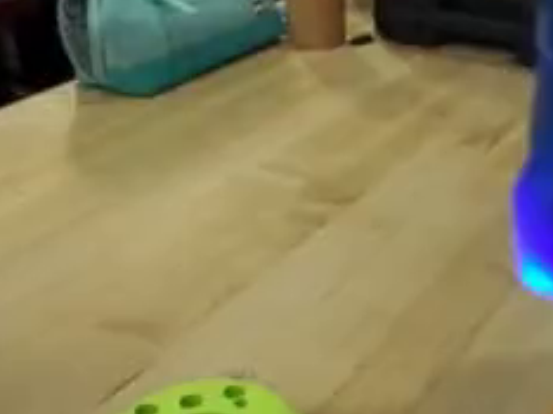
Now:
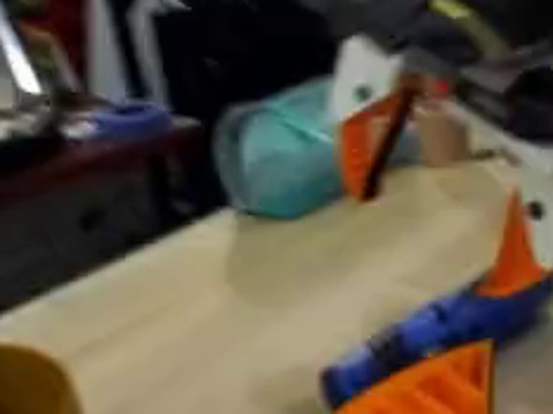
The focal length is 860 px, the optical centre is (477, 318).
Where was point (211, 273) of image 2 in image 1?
[48, 149]
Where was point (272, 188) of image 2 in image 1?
[123, 60]
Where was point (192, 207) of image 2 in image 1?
[28, 89]
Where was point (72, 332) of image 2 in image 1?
out of view
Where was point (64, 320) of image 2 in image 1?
out of view
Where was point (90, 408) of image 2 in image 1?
out of view
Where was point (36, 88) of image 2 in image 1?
out of view
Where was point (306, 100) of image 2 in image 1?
out of view
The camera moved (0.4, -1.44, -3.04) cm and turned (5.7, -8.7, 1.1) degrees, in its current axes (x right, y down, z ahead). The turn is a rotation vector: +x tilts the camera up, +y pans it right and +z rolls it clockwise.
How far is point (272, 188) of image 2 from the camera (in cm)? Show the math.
Same point in image 1: (123, 60)
Lens distortion: small
Corrected for the turn = (123, 60) rotated by (-5.7, 8.7, -1.1) degrees = (270, 166)
Disparity in y = 166 - 188 = -22 px
Pixels from centre = 166 - 318 = -152 px
Depth = (focal length * move down - pixels from centre * move ahead) / disparity = (860 * (-1.44) - (-152) * (-3.04)) / (-22) = (-1238.4 - 462.08) / (-22) = -1700.48 / (-22) = 77.3 cm
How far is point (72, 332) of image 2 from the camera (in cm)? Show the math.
Same point in image 1: out of view, so can't triangulate
Depth: about 61.4 cm
